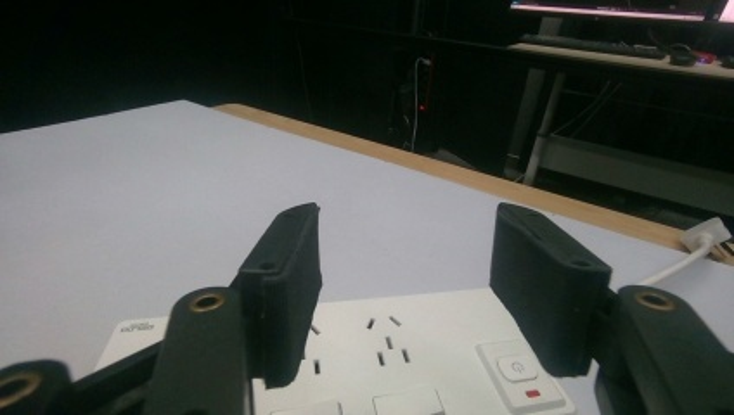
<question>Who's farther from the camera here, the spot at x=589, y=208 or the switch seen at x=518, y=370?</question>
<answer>The farther one is the spot at x=589, y=208.</answer>
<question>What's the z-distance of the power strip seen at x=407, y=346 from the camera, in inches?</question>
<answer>Roughly 7.7 inches from the viewpoint.</answer>
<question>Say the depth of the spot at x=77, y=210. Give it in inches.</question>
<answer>It's about 12.6 inches away.</answer>
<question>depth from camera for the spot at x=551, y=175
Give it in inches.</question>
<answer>Around 73.6 inches.</answer>
